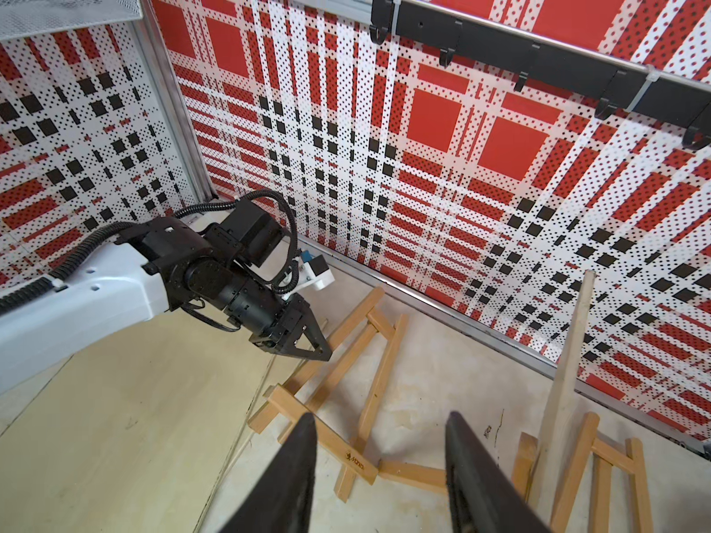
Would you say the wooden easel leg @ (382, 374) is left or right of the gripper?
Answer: Right.
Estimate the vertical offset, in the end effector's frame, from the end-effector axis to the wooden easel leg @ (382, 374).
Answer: Down 0.304 m.
